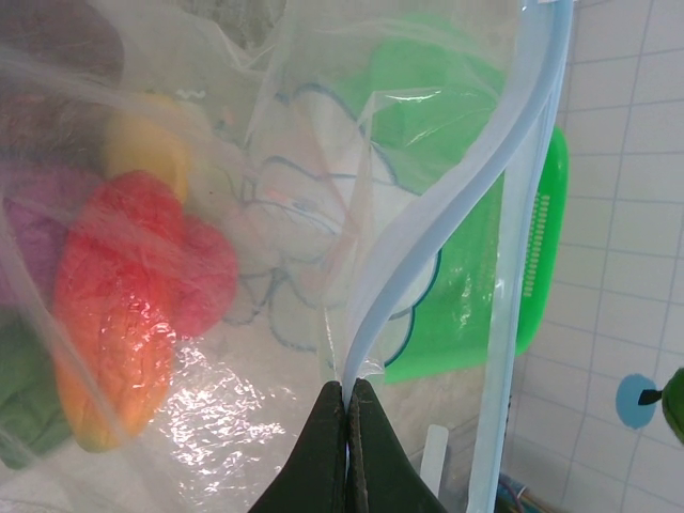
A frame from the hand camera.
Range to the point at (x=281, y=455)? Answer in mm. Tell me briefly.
About 368 mm from the camera.
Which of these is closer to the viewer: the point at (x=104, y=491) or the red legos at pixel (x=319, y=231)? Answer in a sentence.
I don't see the red legos anywhere in the frame.
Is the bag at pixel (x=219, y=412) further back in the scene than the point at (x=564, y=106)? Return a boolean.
False
